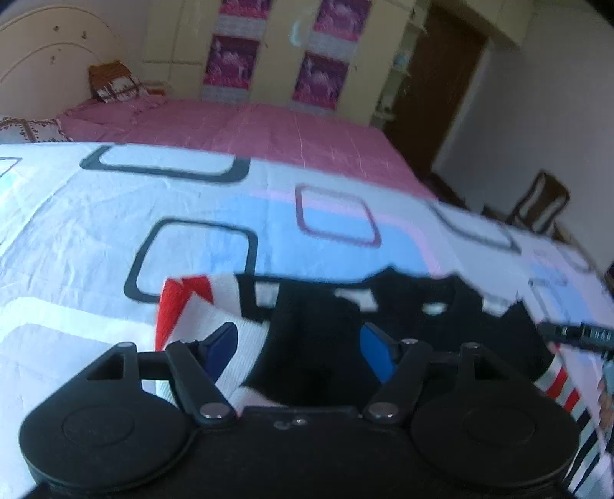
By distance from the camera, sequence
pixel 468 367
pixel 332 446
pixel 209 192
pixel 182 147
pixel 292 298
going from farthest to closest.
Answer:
pixel 182 147 → pixel 209 192 → pixel 292 298 → pixel 468 367 → pixel 332 446

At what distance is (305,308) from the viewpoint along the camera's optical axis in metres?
0.205

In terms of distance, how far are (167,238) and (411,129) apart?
10.516ft

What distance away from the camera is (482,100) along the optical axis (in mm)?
2309

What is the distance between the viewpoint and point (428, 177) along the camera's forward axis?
3017mm

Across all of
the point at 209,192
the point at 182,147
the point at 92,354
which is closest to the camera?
the point at 92,354

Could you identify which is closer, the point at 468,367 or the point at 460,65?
the point at 468,367

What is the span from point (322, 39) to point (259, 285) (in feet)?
7.565

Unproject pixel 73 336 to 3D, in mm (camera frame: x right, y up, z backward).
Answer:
(-157, -53, -147)

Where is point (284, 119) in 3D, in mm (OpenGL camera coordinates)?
(-80, 754, -1401)

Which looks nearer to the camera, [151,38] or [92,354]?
[92,354]

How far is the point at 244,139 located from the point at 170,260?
3.201 feet

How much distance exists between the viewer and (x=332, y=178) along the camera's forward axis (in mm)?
427

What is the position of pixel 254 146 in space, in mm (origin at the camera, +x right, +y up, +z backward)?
(-173, 436, -1021)

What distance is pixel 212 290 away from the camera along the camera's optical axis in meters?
0.194

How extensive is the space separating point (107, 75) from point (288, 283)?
68.87 inches

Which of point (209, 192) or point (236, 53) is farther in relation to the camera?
point (236, 53)

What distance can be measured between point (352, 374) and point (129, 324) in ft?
0.520

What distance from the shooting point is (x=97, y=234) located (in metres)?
0.218

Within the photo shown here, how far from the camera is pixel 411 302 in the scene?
0.255 m

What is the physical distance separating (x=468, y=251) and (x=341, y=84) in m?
2.174

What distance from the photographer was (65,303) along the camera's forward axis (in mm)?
161

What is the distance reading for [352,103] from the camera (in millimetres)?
2147
